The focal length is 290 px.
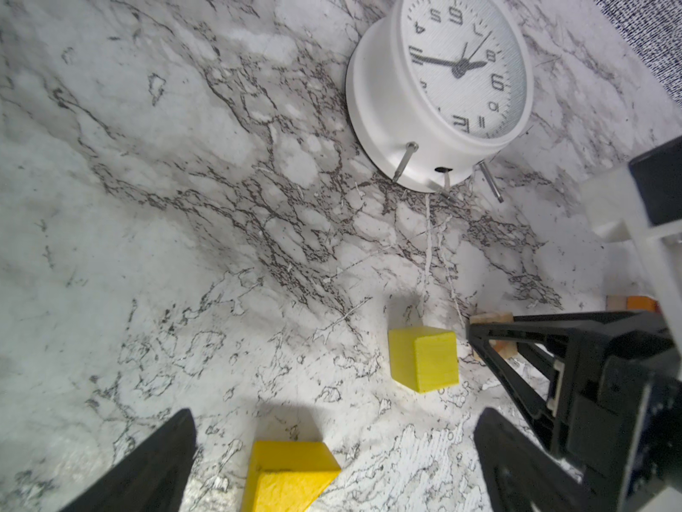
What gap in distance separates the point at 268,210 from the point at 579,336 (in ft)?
0.55

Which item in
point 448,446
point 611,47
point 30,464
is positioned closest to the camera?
point 30,464

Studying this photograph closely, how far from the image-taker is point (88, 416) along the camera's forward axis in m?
0.13

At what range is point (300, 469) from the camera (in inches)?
5.30

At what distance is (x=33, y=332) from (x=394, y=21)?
0.22 meters

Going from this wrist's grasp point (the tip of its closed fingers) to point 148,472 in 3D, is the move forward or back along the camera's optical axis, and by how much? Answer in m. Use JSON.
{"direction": "back", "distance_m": 0.022}

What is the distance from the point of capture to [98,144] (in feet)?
0.46

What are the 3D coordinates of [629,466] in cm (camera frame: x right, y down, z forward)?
(11.2, 7.7, 11.2)

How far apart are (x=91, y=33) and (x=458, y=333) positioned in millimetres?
273

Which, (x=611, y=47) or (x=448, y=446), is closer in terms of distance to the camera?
(x=448, y=446)

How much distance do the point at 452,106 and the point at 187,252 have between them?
16.8 cm

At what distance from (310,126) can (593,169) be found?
0.971ft

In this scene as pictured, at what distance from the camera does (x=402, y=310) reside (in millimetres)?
197

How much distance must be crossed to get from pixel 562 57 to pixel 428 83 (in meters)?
0.23

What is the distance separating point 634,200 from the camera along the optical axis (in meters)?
0.13

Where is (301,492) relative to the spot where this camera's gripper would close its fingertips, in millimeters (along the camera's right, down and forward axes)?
(-16, 51, 39)

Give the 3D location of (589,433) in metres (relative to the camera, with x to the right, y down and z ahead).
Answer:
(0.109, 0.073, 0.127)

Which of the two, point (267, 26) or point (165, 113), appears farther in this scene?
point (267, 26)

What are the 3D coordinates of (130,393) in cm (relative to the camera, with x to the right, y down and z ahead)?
(-10.2, 6.2, 13.4)

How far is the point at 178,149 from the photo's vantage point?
0.502 ft

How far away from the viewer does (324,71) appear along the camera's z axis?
0.19 m

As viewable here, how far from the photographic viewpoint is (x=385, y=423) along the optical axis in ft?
0.60

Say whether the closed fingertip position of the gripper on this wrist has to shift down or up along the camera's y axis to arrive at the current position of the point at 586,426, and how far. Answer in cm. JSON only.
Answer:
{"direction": "down", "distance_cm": 1.8}

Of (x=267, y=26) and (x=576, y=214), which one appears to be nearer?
(x=267, y=26)

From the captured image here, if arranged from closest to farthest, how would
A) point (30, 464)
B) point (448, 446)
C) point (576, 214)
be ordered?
point (30, 464)
point (448, 446)
point (576, 214)

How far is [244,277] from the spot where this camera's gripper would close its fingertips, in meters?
0.09

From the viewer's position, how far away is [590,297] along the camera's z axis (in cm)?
27.7
